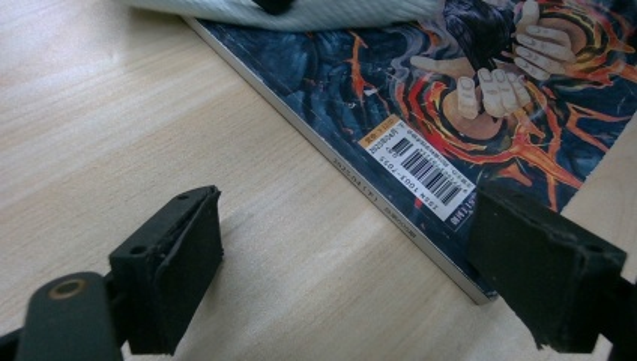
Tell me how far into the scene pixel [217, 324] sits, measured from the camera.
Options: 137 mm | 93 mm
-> 93 mm
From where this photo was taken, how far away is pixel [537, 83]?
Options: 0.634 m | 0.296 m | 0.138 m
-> 0.138 m
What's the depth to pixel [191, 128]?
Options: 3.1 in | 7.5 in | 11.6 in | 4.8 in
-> 4.8 in
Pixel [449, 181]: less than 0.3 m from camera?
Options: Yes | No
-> Yes
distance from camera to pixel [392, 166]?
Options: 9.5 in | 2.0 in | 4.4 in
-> 4.4 in
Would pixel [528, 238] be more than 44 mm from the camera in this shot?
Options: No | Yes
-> Yes
